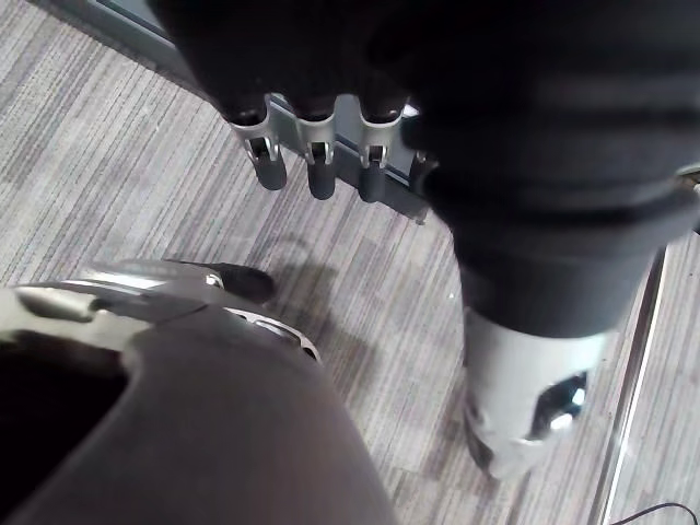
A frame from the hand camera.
The camera depth at the point at (111, 505) is 70 millimetres.
The point at (669, 186) lies at roughly 58 millimetres from the camera.
Seen from the camera, the point at (225, 458) lies at a depth of 96 millimetres.
Weighing the point at (100, 150) against the point at (140, 397) for camera distance, the nearer is the point at (140, 397).
The point at (235, 444) appears at a camera distance of 102 millimetres.
